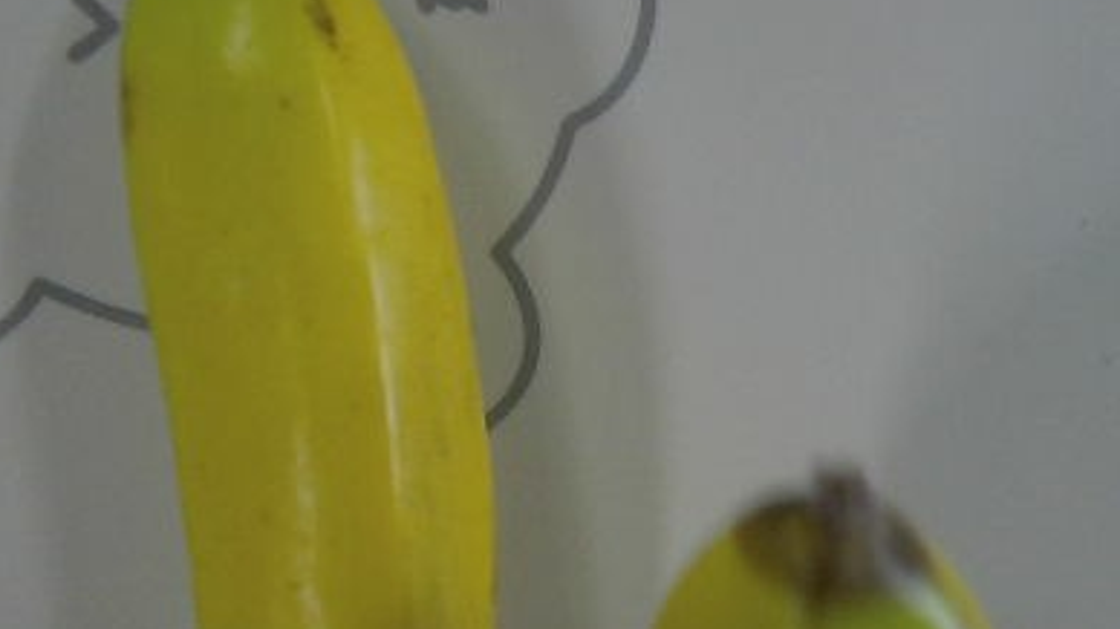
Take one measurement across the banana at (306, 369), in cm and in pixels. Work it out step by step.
Physical size ≈ 3.6 cm
Opposite edges: (163, 381), (470, 356)
Apparent size = sqrt((470 - 163)^2 + (381 - 356)^2) = 308 px
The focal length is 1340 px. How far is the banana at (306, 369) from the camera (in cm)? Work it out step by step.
Distance = focal length * physical size / apparent size = 1340 * 3.6 / 308 = 15.7 cm
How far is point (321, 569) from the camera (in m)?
0.16
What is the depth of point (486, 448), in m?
0.17
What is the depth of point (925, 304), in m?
0.20
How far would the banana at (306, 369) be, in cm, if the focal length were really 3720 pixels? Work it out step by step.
Distance = focal length * physical size / apparent size = 3720 * 3.6 / 308 = 43.5 cm
